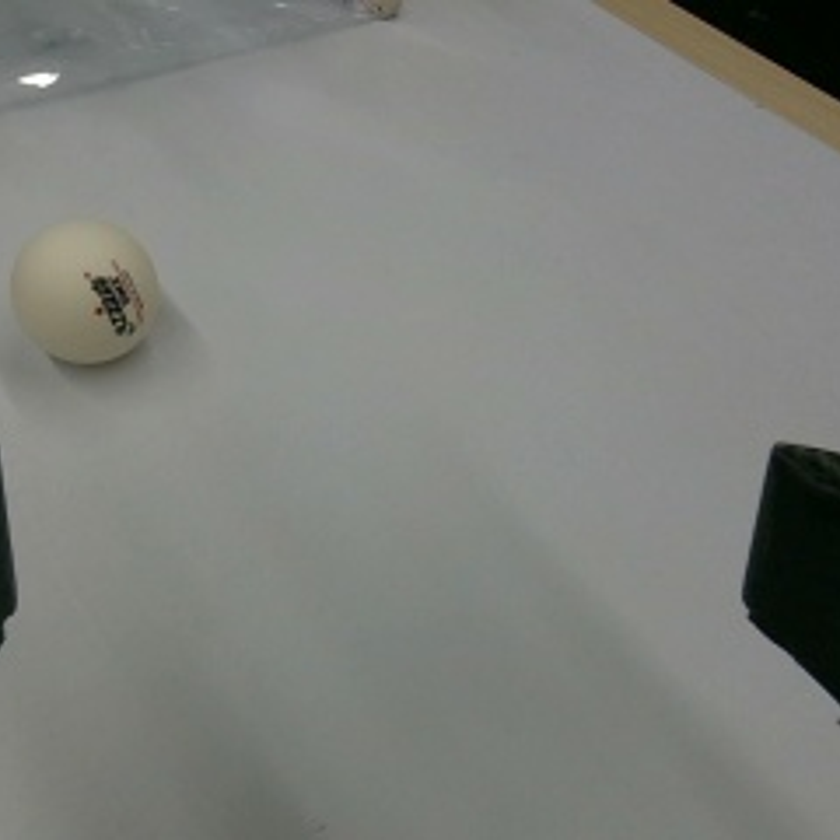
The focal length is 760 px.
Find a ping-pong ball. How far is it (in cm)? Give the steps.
Location: (85, 288)
Opposite edges: (12, 292), (159, 292)
Apparent span = 159 - 12 = 147 px
Physical span ≈ 3.8 cm
Depth = focal length × physical span / apparent span = 760 × 3.8 / 147 = 19.6 cm
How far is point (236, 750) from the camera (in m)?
0.163
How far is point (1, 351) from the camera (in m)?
0.220
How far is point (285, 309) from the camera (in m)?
0.243
